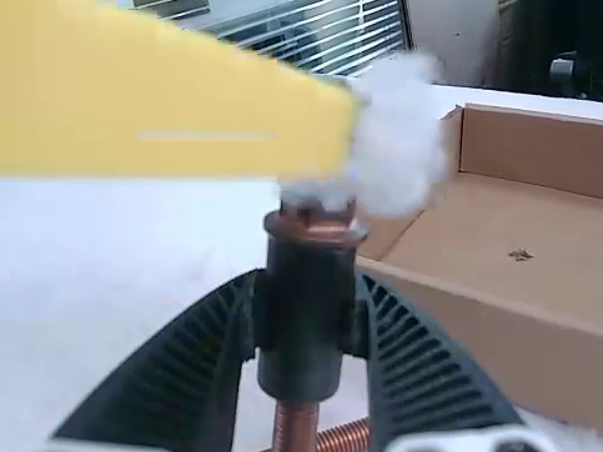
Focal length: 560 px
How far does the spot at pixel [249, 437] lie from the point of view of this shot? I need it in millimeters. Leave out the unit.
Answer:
200
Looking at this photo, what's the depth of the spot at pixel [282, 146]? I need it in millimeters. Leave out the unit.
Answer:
92
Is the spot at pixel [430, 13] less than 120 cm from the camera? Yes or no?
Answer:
yes
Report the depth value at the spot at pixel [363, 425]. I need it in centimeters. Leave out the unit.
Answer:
19
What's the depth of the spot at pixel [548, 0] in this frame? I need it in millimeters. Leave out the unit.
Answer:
1244
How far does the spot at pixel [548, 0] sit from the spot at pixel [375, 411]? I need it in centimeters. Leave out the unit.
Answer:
139
